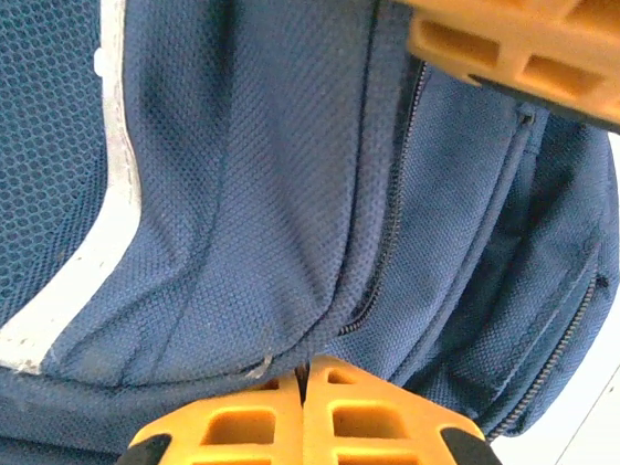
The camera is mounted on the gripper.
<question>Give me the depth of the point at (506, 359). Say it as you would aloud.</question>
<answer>Five inches</answer>
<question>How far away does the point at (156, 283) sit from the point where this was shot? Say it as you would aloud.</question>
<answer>Three inches</answer>
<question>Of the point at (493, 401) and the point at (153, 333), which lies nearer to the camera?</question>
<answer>The point at (153, 333)</answer>
